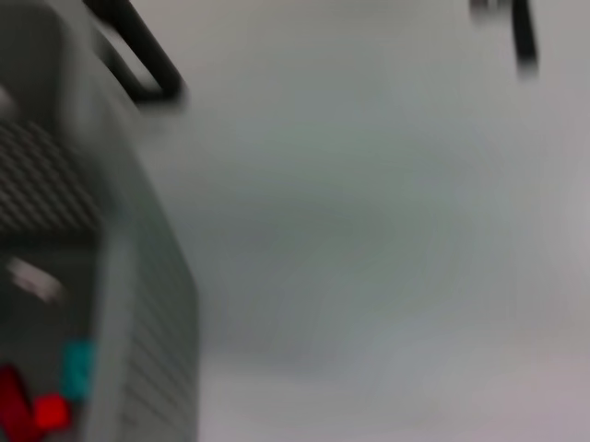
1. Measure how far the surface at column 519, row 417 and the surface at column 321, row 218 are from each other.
173 millimetres
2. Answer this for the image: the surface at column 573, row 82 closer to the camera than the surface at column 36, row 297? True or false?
False
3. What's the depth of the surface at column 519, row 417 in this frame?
319 millimetres
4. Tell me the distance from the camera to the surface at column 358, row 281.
368 millimetres
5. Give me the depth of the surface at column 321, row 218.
394 millimetres
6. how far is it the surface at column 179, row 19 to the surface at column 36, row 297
275 millimetres
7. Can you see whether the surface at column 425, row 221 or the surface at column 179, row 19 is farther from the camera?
The surface at column 179, row 19
